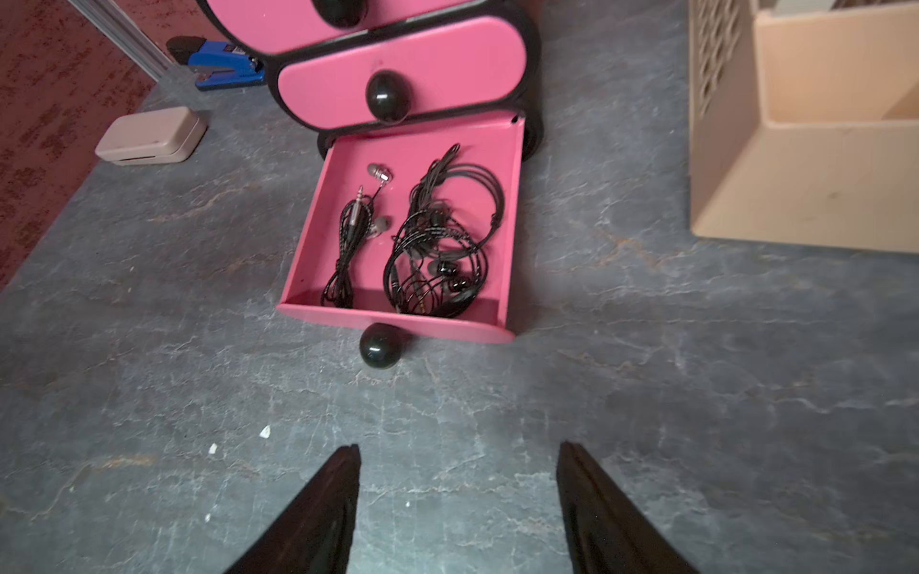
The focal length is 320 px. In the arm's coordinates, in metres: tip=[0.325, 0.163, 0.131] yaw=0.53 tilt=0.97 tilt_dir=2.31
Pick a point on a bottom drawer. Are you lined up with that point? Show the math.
Bottom drawer: pixel (403, 148)
Going straight down, the gripper lands at: (510, 462)
Error right in the image ≈ -0.080 m
Error up in the image ≈ 0.246 m
Image right, in the arm's axes = (cos(yaw), sin(yaw)) = (cos(0.53), sin(0.53)) = (0.863, 0.506)
Image up, in the arm's axes = (-sin(yaw), cos(yaw)) = (-0.506, 0.863)
Move = error right × image right + error up × image up = -0.080 × (0.863, 0.506) + 0.246 × (-0.506, 0.863) = (-0.194, 0.172) m
Target = tip + move = (0.325, 0.163) + (-0.194, 0.172) = (0.131, 0.335) m
Length of the move = √((-0.194)² + 0.172²) = 0.259 m
Lined up (within 0.02 m)? 0.259 ≥ 0.02, so no
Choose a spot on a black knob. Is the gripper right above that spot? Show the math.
Black knob: pixel (387, 86)
Going straight down, the gripper lands at: (510, 462)
Error right in the image ≈ -0.049 m
Error up in the image ≈ 0.198 m
Image right, in the arm's axes = (cos(yaw), sin(yaw)) = (cos(0.53), sin(0.53)) = (0.863, 0.506)
Image up, in the arm's axes = (-sin(yaw), cos(yaw)) = (-0.506, 0.863)
Move = error right × image right + error up × image up = -0.049 × (0.863, 0.506) + 0.198 × (-0.506, 0.863) = (-0.142, 0.146) m
Target = tip + move = (0.325, 0.163) + (-0.142, 0.146) = (0.183, 0.309) m
Length of the move = √((-0.142)² + 0.146²) = 0.204 m
Lined up (within 0.02 m)? 0.204 ≥ 0.02, so no
